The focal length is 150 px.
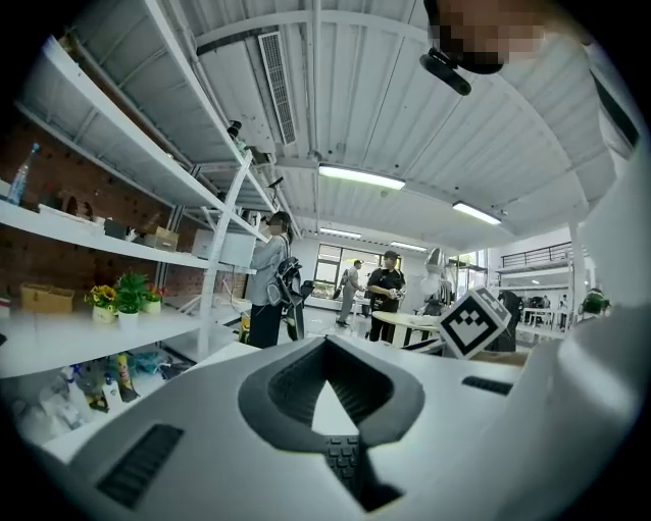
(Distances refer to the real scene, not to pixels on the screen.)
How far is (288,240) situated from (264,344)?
0.91 meters

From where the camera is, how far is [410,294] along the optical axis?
525.8 cm

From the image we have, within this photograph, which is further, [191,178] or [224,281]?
[224,281]

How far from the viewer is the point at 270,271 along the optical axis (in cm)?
118.6

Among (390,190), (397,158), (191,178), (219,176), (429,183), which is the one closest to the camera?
(191,178)

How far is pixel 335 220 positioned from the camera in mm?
4134

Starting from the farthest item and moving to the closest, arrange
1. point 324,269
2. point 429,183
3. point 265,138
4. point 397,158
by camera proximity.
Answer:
point 324,269 > point 429,183 > point 397,158 > point 265,138

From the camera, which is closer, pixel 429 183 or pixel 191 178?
pixel 191 178

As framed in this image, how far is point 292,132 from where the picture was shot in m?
1.46

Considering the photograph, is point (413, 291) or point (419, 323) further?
point (413, 291)

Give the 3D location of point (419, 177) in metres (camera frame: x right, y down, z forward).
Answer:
(1.520, -1.333, 2.070)

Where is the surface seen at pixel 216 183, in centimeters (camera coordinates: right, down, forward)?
(-117.4, -83.6, 135.5)

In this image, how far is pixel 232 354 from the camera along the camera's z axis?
0.39m

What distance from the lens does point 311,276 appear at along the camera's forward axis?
16.860 ft

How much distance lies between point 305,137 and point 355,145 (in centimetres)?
69.1

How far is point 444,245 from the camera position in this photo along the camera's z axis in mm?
4022

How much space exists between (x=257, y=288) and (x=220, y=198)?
0.86 metres

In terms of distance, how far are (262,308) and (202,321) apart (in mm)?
464

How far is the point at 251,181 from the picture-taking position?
4.111ft

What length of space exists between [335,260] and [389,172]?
3.35m

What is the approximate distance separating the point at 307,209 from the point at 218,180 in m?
2.88

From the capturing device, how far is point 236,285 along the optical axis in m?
2.37

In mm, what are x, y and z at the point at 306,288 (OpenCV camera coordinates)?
(-448, 656, 3600)
